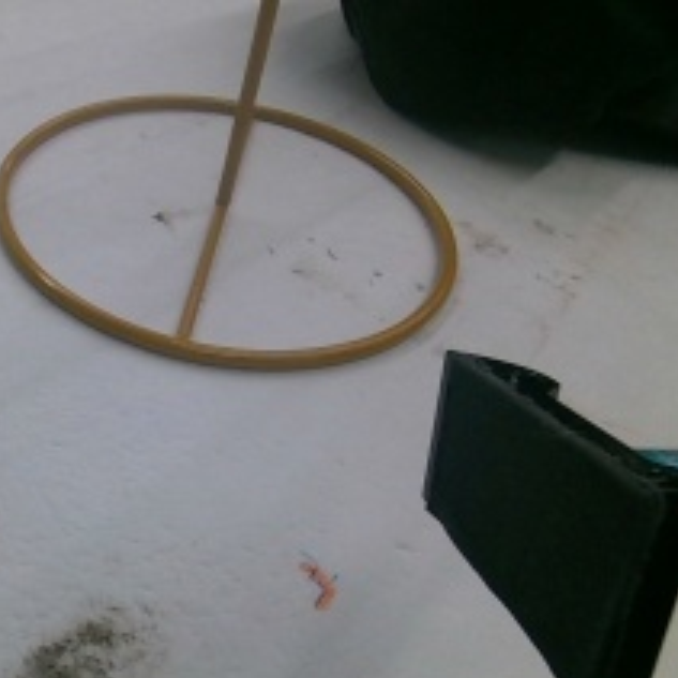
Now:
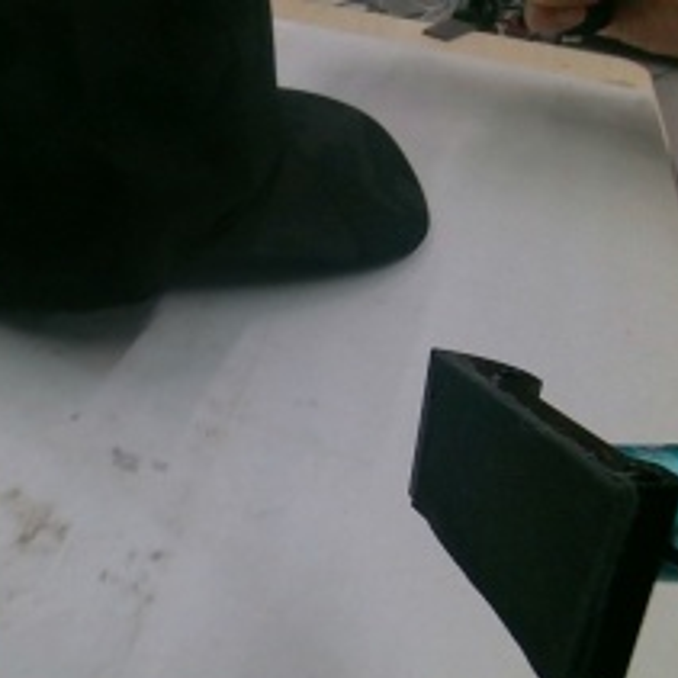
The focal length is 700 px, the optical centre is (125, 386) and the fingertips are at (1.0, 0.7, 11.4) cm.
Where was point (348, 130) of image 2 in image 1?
out of view
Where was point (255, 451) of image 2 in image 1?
[645, 247]
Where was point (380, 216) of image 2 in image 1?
out of view
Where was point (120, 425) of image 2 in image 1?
[537, 209]
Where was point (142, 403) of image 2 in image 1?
[553, 202]
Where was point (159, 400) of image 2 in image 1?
[565, 203]
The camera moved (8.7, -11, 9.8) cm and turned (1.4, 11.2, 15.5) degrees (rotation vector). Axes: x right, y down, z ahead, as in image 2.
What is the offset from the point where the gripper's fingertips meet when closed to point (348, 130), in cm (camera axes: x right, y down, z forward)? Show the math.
Same point in image 1: out of view, so can't triangulate
Depth ≈ 30.0 cm
Right of the camera = (x - centre x) · depth / focal length = (348 - 125) · 30.0 / 700 = 9.6 cm
Down from the camera = (y - centre y) · depth / focal length = (130 - 386) · 30.0 / 700 = -11.0 cm
Offset = (right, down, depth) - fingertips = (9.6, -11.0, 30.0) - (1.0, 0.7, 11.4) = (8.6, -11.7, 18.6) cm
Between the fingers? no
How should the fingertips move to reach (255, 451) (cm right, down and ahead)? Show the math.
Same point in image 1: (645, 247)
Lens distortion: small
Corrected for the turn = (645, 247) rotated by (-1.4, -11.2, -15.5) degrees = (411, 177)
Shift in y = 177 - 451 = -274 px
Pixels from centre = 177 - 386 = -209 px
Depth = (focal length · move down - pixels from centre · move ahead) / shift = (700 · (-11) - (-209) · 9.8) / (-274) = (-7700 - (-2048.2)) / (-274) = -5651.8 / (-274) = 20.6 cm
Right of the camera = (x - centre x) · depth / focal length = (255 - 125) · 20.6 / 700 = 3.8 cm
Down from the camera = (y - centre y) · depth / focal length = (451 - 386) · 20.6 / 700 = 1.9 cm
Offset = (right, down, depth) - fingertips = (3.8, 1.9, 20.6) - (1.0, 0.7, 11.4) = (2.8, 1.2, 9.2) cm
Between the fingers? no
